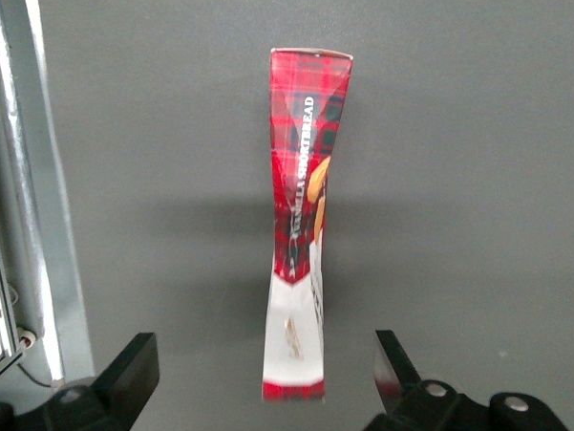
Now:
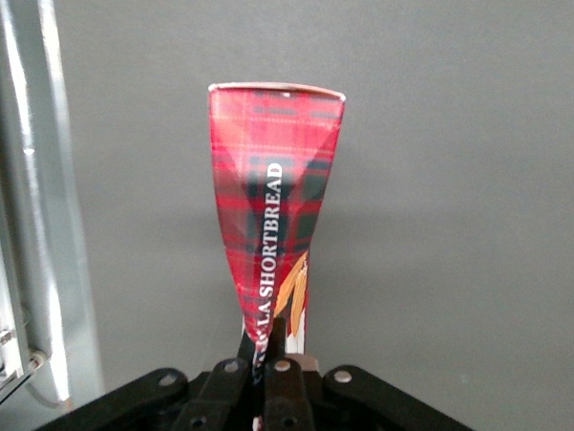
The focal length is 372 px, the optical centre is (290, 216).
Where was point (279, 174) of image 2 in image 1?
moved
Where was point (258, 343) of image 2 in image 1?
moved
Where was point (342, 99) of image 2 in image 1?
moved
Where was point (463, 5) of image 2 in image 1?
out of view
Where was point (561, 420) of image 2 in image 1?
out of view
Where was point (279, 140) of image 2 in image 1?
moved
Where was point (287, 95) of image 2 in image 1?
moved
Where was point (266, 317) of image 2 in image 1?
moved
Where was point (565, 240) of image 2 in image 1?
out of view
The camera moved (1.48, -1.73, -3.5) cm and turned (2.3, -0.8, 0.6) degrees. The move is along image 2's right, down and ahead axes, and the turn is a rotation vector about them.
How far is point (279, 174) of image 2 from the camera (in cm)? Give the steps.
Match in image 1: it moved, so can't triangulate
Estimated depth ≈ 11.1 cm
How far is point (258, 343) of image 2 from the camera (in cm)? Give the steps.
Match in image 1: it moved, so can't triangulate
Estimated depth ≈ 12.5 cm
